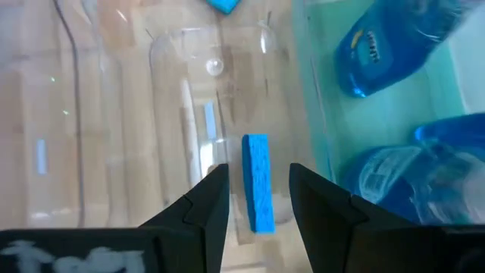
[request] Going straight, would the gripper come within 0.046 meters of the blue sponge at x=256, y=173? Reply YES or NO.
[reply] YES.
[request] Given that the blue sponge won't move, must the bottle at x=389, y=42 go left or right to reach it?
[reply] Left.
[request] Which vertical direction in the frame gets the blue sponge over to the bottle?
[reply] Up.
